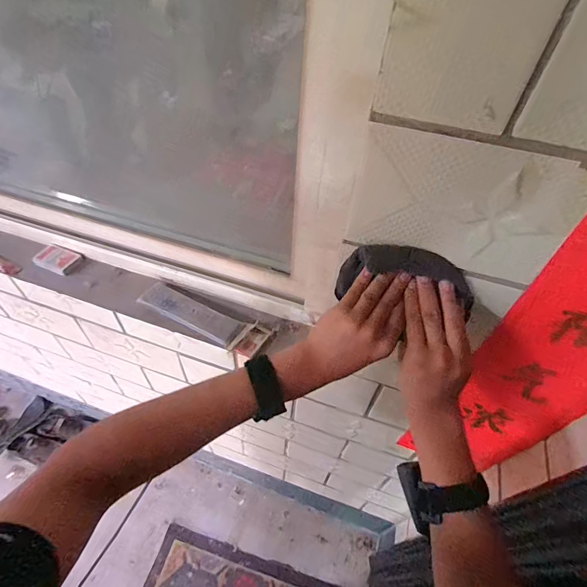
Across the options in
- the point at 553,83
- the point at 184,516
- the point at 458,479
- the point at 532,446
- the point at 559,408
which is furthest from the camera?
the point at 184,516

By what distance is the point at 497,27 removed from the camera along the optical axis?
9.47 inches

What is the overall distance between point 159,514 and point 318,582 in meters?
0.616

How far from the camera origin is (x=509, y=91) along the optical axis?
0.855ft

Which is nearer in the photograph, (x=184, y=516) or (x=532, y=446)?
(x=532, y=446)

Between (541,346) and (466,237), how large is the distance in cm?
17.5

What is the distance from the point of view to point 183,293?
0.758 m

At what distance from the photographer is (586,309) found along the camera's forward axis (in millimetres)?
362

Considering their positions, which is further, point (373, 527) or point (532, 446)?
point (373, 527)

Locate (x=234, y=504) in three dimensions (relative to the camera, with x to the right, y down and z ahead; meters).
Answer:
(-0.224, 0.797, 1.346)

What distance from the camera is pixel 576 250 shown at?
32.6cm

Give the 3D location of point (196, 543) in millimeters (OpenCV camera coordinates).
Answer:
(-343, 887, 1265)

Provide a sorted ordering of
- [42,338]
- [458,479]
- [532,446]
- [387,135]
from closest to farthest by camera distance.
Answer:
[387,135] < [458,479] < [532,446] < [42,338]

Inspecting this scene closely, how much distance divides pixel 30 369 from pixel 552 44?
150.6cm

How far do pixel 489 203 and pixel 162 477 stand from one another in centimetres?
149.1

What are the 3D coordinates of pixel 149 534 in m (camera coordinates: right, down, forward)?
(-0.522, 0.875, 1.297)

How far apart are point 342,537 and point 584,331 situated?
1224 millimetres

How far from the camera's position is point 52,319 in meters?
0.865

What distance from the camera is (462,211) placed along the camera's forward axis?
1.107 ft

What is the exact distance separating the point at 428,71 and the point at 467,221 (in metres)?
0.138

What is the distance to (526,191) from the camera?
11.97 inches

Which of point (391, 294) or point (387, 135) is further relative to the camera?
point (391, 294)

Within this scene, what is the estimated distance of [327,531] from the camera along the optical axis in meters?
1.286
